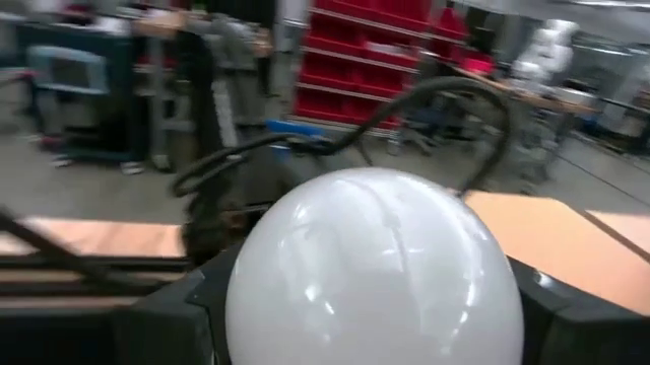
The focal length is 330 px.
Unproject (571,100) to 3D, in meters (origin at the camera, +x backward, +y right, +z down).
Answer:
(-2.816, 2.125, -0.717)

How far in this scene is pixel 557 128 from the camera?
298.4cm

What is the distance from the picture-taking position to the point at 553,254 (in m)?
0.822

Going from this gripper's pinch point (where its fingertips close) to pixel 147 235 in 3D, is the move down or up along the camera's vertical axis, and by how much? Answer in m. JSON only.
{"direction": "down", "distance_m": 0.082}

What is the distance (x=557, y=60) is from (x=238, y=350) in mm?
3347

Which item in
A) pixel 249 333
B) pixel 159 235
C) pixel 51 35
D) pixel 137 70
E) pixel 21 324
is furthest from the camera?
pixel 137 70

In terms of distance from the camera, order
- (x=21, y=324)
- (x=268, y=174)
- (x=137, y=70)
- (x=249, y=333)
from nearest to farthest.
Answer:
1. (x=21, y=324)
2. (x=249, y=333)
3. (x=268, y=174)
4. (x=137, y=70)

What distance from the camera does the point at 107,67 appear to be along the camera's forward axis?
6.552 feet

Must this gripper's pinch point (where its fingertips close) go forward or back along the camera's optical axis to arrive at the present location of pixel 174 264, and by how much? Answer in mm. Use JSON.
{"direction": "forward", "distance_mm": 446}

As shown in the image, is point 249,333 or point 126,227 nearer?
point 249,333

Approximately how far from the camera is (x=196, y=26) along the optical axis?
32.1 cm

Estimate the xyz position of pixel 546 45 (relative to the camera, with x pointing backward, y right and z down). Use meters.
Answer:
(-2.596, 1.763, -1.109)

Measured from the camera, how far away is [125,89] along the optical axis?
2.090 meters

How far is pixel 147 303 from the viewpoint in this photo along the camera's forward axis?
0.059 meters

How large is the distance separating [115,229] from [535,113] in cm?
346.3

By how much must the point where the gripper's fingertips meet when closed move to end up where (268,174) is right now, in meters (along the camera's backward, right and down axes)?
(-0.175, -0.061, -0.026)

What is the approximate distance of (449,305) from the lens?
2.49 inches

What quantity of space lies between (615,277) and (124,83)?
2.529 m

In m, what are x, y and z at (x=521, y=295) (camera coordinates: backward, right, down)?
(-0.068, 0.041, 0.024)

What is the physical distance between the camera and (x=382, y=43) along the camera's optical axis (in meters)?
3.166

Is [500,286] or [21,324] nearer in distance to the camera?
[21,324]

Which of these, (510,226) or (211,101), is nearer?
(211,101)

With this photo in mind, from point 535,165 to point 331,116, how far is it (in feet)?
6.638

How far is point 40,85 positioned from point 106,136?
435mm

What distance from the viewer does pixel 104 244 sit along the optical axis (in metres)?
0.582

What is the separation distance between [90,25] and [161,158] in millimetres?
906

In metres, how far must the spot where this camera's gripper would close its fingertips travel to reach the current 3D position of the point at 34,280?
0.604
